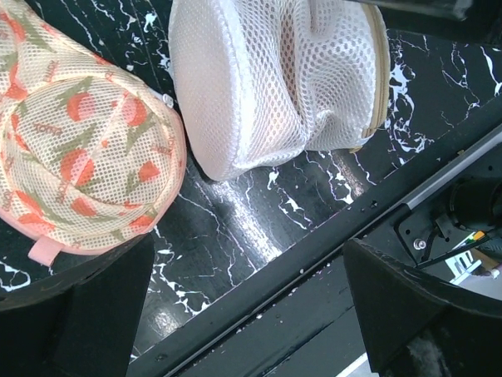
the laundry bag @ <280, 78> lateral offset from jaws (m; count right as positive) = 0.02
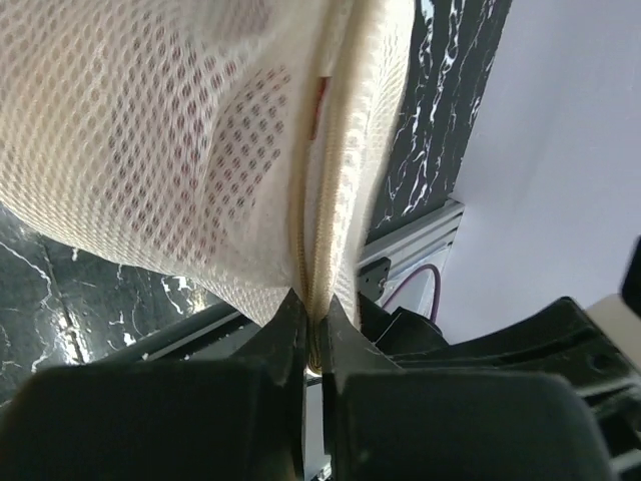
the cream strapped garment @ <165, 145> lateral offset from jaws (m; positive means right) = -0.06
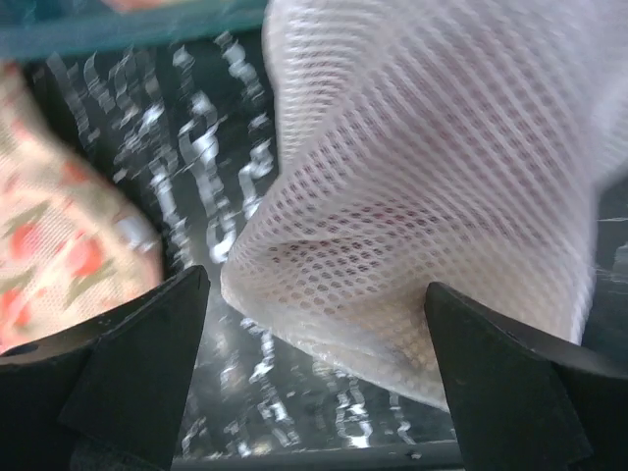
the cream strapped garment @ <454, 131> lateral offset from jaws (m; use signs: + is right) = 0.05
